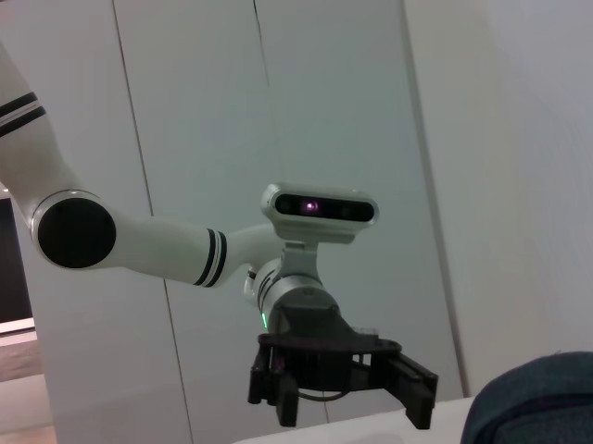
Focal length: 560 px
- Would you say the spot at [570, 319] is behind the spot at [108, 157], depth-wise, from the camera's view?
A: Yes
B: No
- B
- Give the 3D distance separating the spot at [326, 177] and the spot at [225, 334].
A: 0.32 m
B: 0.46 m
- B
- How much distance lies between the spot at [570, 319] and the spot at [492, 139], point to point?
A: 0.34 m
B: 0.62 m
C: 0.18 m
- A
